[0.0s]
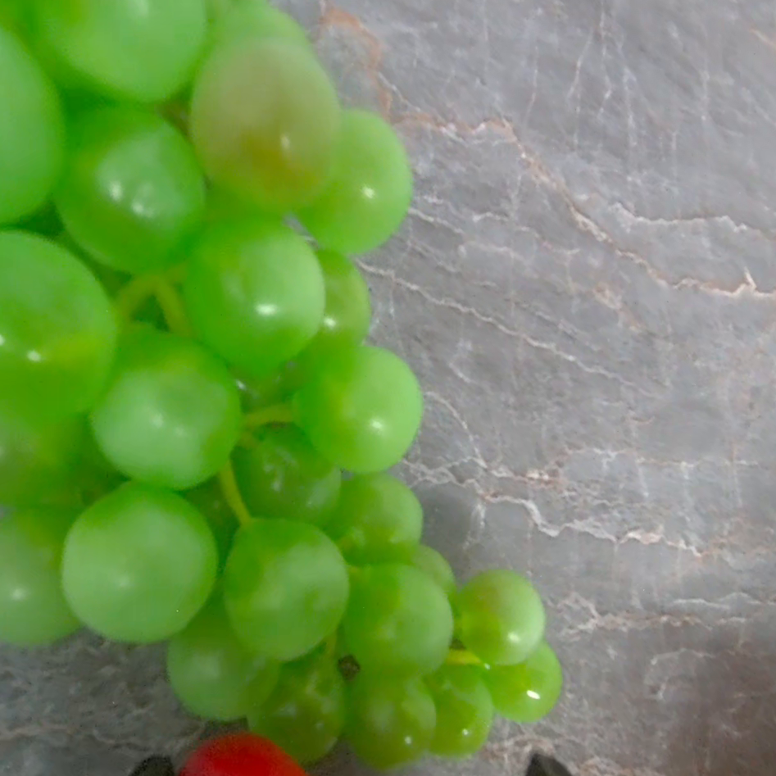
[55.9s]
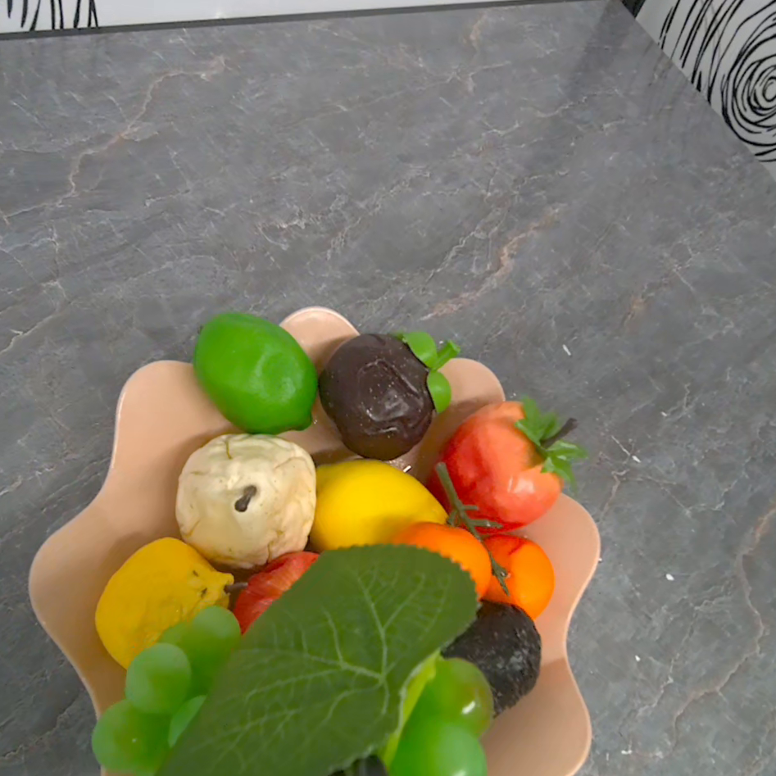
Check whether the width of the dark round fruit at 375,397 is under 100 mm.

yes

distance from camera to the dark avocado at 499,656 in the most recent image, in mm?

Depth: 225 mm.

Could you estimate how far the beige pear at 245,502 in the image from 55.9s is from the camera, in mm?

Around 214 mm.

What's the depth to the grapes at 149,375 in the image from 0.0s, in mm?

Maybe 64 mm.

